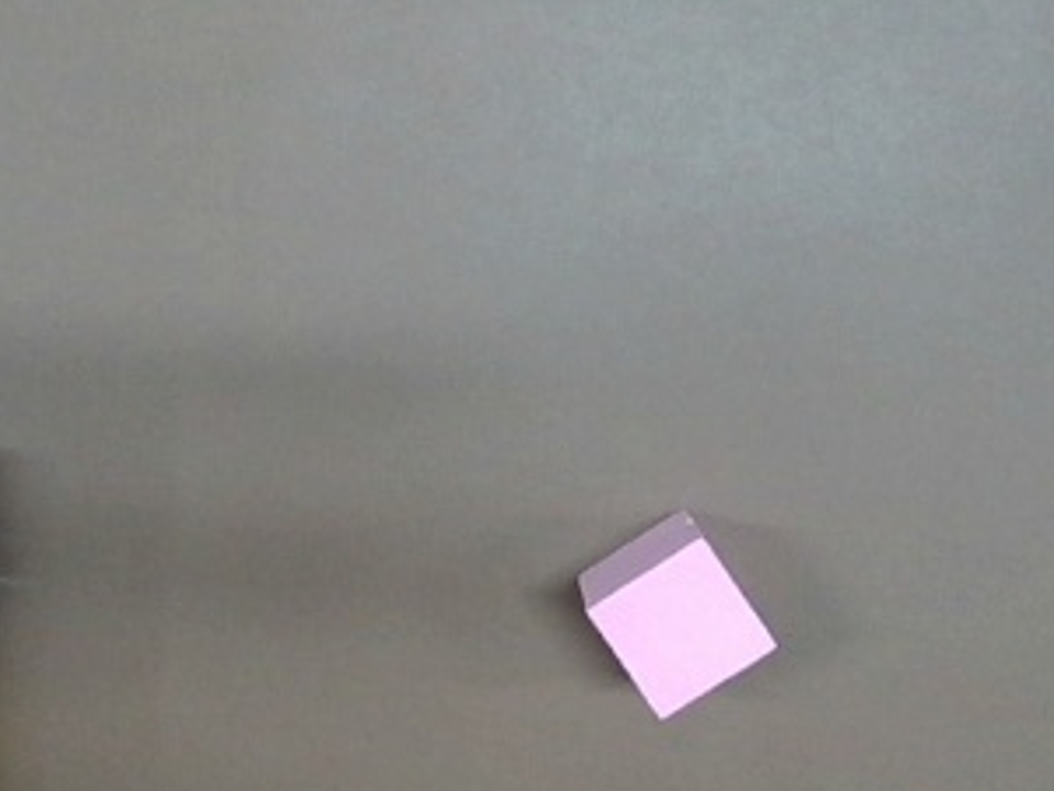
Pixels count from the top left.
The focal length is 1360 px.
Need depth of the pink block at (x=667, y=607) from the camera. Use centimetres. roughly 57.8 centimetres
What would you say the width of the pink block at (x=667, y=607) is? Use centimetres. roughly 6.0 centimetres
